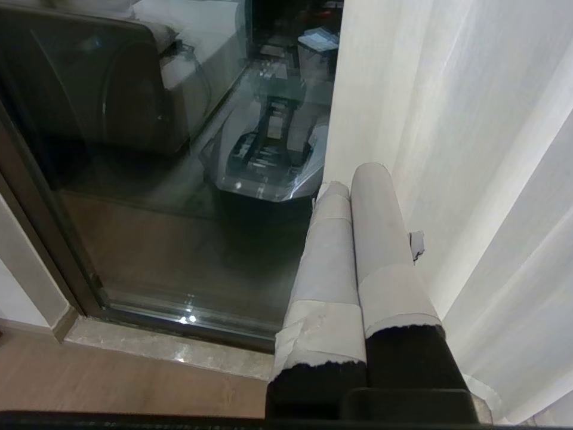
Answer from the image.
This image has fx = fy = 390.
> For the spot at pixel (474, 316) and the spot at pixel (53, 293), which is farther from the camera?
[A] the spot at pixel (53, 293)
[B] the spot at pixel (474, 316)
A
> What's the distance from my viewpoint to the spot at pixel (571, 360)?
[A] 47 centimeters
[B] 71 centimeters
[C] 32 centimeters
B
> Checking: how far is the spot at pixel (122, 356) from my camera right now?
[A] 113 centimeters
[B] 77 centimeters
A
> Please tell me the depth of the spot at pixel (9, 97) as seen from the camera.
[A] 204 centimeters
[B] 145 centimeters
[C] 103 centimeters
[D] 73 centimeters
D
